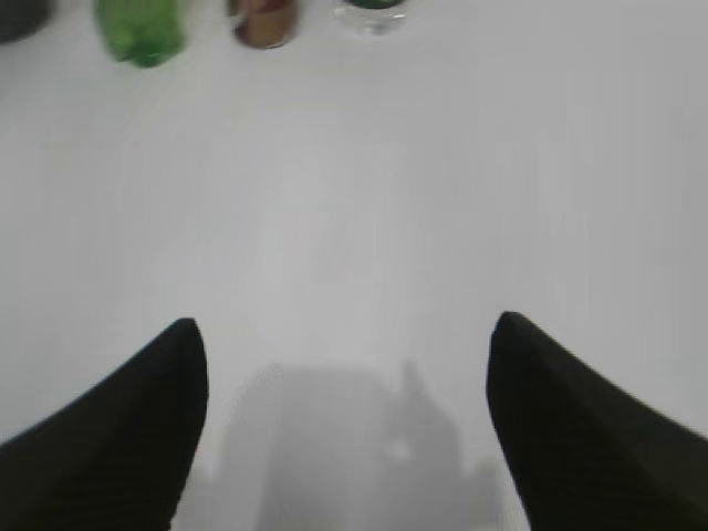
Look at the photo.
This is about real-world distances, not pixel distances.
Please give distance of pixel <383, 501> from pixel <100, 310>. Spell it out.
eight inches
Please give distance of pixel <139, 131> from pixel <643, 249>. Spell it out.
fifteen inches
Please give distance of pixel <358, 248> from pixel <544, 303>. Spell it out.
five inches
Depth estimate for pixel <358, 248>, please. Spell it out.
fourteen inches
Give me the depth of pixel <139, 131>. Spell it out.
seventeen inches
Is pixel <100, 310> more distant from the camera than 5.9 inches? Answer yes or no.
yes
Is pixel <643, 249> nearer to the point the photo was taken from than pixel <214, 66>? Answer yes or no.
yes
